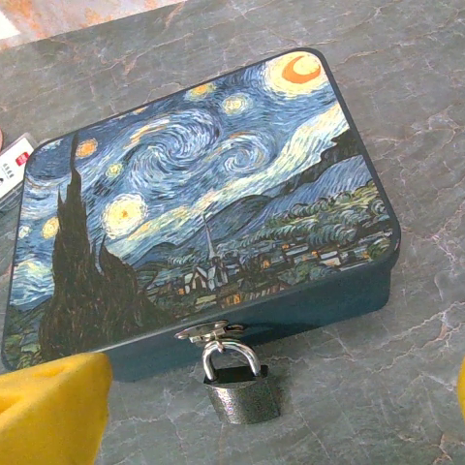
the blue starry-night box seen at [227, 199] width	17.1 cm
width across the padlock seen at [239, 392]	3.0 cm
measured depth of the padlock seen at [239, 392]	17.6 cm
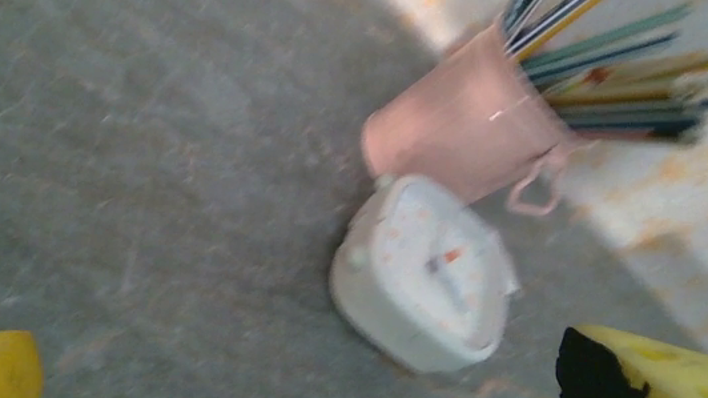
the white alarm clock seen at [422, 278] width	9.6 cm
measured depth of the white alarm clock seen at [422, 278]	27.4 cm
